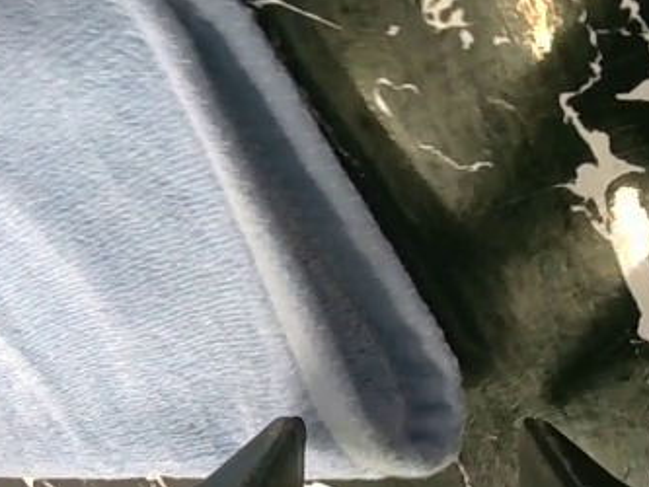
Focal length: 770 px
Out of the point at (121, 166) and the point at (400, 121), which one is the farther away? The point at (121, 166).
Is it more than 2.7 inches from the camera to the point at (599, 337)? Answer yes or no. Yes.
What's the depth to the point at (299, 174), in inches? ~5.6 inches.
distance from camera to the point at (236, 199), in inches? ~5.9 inches.
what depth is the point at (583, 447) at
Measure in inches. ~5.7 inches.
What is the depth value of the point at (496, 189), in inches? ~5.0 inches.
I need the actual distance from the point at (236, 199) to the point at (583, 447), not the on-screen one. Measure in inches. ~3.3 inches.
